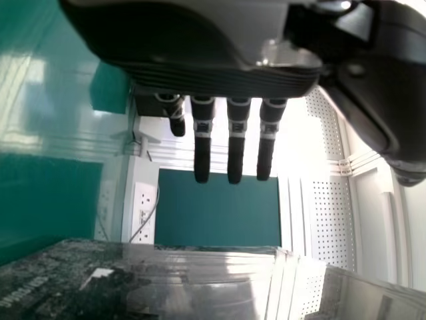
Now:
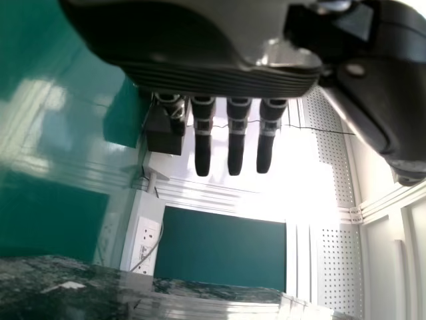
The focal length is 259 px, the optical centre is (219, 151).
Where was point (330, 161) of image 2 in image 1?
[318, 115]
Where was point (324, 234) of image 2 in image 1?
[315, 186]
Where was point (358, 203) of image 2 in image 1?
[347, 156]
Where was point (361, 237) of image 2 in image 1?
[350, 189]
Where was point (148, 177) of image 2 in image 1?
[139, 141]
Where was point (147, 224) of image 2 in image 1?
[143, 189]
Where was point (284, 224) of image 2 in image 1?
[276, 178]
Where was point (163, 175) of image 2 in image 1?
[154, 138]
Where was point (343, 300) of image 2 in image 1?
[335, 249]
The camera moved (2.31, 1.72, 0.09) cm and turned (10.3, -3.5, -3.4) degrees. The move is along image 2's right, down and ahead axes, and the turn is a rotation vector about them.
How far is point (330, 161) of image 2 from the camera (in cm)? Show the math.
Match in image 1: (318, 115)
Lens distortion: too large to triangulate
Depth ≈ 112.6 cm
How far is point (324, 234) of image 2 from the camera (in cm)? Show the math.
Match in image 1: (315, 186)
Lens distortion: too large to triangulate
Depth ≈ 93.3 cm
